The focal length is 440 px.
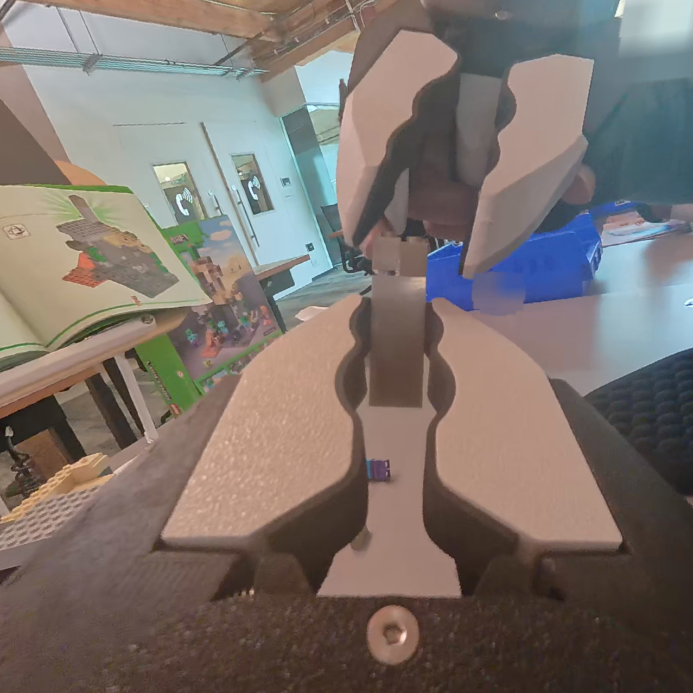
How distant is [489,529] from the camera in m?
0.06

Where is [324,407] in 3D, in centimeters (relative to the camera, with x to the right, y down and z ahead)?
(-0.3, 1.2, 8.7)

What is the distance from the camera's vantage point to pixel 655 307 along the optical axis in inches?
19.32

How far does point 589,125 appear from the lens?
0.392 feet

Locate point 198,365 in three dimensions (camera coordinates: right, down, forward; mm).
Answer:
(-202, 26, 658)

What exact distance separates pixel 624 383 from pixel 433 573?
0.729 ft

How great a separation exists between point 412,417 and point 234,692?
1.371 feet

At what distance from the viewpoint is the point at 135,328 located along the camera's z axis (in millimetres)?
491

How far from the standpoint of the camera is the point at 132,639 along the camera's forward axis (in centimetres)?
5.6

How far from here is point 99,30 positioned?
15.155ft

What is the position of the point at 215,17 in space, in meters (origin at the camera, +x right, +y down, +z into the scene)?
(-1.392, -3.664, 4.996)

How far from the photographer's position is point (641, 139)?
0.778ft

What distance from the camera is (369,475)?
0.38 m

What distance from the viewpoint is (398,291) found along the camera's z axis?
0.12 m
